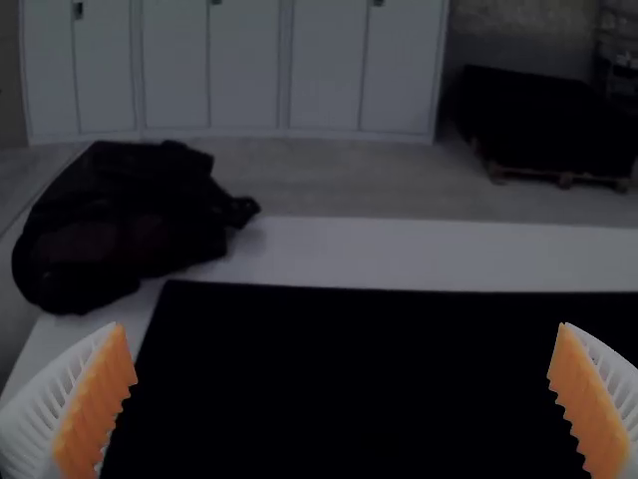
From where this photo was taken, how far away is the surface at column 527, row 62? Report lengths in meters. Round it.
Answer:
Approximately 3.6 meters.
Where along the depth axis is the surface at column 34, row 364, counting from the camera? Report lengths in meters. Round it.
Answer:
Approximately 0.7 meters.
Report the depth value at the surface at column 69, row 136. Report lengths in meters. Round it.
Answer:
Approximately 3.3 meters.
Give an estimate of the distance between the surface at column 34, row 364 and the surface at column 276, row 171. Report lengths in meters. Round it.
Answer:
Approximately 2.4 meters.
